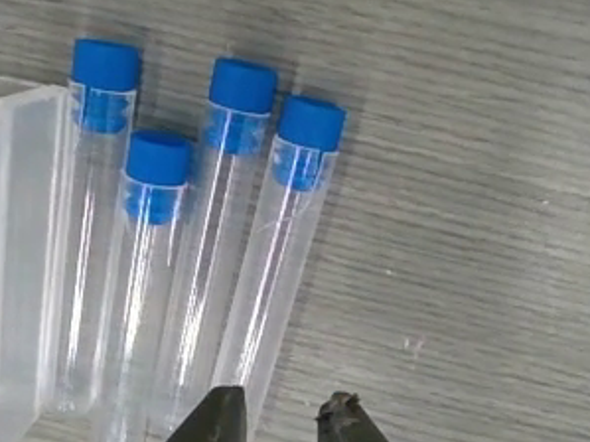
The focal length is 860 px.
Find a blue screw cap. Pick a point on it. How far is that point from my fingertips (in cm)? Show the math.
Where the fingertips would meet: pixel (276, 410), depth ≈ 14.9 cm
Blue screw cap: pixel (103, 60), depth ≈ 16.6 cm
Forward = object depth − fingertip depth = 16.6 − 14.9 = 1.7 cm
Right of the fingertips ≈ -3.4 cm
Down from the fingertips ≈ -6.6 cm
Total distance = √(forward² + right² + down²) = √(1.7² + (-3.4)² + (-6.6)²) = 7.6 cm
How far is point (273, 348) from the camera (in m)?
0.193
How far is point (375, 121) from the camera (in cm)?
17.5
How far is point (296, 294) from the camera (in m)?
0.189
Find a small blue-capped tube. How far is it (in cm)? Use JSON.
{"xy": [312, 119], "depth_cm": 16.5}
